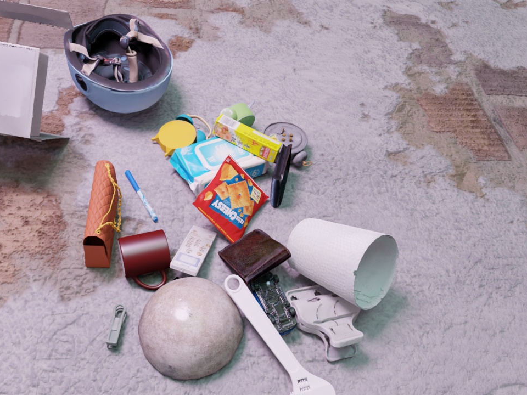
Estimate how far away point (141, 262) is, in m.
0.880
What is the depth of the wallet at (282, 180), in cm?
106.2
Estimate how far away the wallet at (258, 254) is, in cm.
93.6
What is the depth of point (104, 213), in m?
0.910
